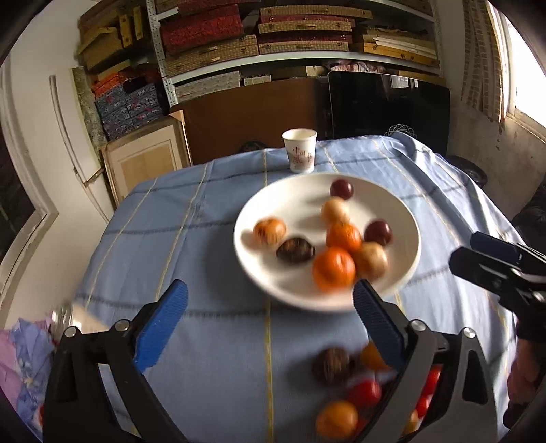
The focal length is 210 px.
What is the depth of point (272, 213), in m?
0.34
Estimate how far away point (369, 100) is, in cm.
96.7
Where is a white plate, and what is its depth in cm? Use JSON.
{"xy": [294, 199], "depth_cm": 35.7}
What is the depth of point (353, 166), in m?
0.45
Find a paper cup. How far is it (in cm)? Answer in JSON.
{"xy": [300, 142], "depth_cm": 39.1}
